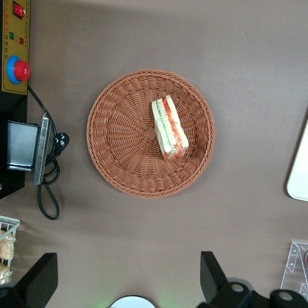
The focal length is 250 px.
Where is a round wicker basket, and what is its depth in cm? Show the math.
Position in the image: (121, 150)
Opposite edges: (86, 133), (215, 133)
Size in the image = 215 - 86 = 129 px
True size: about 29.3 cm
Depth = focal length * true size / size in the image = 250 * 29.3 / 129 = 56.8 cm
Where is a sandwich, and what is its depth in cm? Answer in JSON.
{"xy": [169, 127], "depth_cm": 52.4}
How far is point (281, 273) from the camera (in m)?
0.68
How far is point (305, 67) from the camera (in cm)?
60.1
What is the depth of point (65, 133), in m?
0.62
